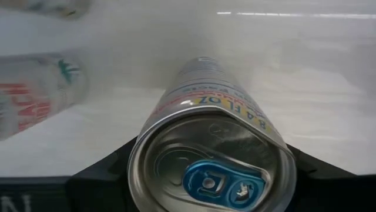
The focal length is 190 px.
Query: Give the depth of the surface at 126,13 relative to the camera. A rough figure will do.
Result: 182 millimetres
Query: Let me check the distance from the surface at 307,161 to the silver canned beverage @ 205,147. A rough figure will do.
Result: 36 millimetres
Query: Does the silver canned beverage @ 205,147 sit beyond the 90 millimetres mark from the camera? Answer yes or no.
Result: No
Query: i need the depth for the surface at 265,89
A rough figure will do.
Result: 196 millimetres
Query: From this vantage point, how far off is the surface at 53,123? A rough figure will do.
Result: 222 millimetres
Query: Given the surface at 27,32 and the surface at 307,161, return the one farther from the camera.
Result: The surface at 27,32
